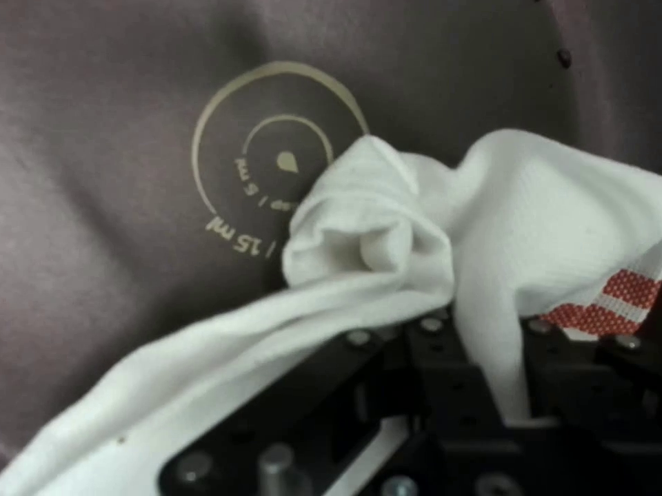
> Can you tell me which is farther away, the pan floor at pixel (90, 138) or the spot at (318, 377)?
the pan floor at pixel (90, 138)
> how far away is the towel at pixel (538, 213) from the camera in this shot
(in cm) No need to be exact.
14 centimeters
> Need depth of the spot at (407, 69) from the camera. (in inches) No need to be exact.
7 inches
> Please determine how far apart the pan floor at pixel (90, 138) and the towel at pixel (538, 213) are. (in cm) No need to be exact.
13 centimeters
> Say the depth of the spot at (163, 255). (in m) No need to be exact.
0.16 meters
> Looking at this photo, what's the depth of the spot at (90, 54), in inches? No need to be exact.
6 inches
